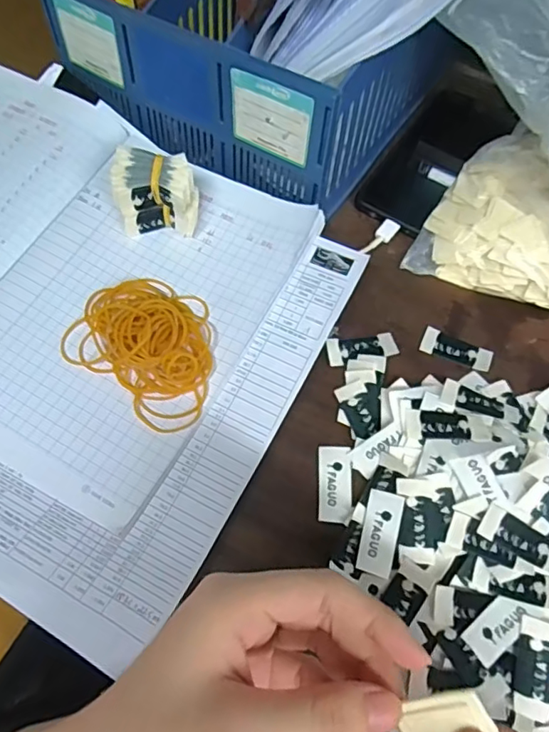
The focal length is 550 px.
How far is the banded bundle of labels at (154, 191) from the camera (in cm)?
37.6
